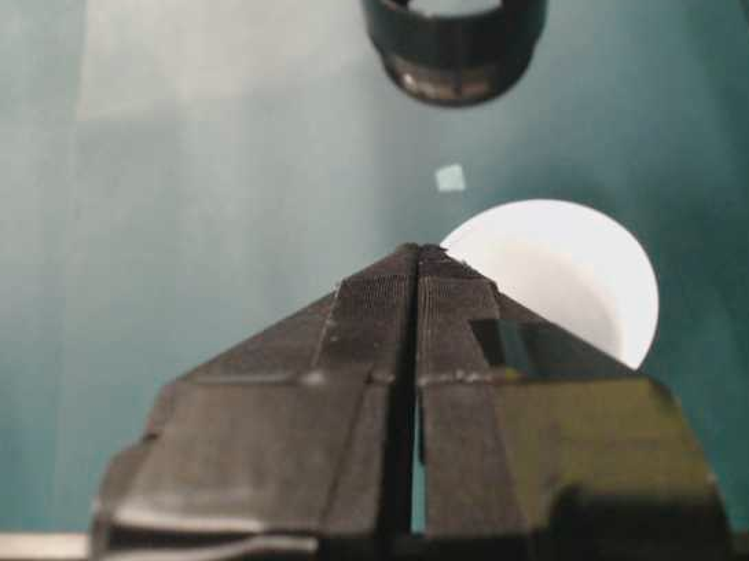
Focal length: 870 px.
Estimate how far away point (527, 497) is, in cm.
5.8
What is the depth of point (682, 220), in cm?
36.5
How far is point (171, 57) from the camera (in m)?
0.46
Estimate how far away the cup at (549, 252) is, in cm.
31.0
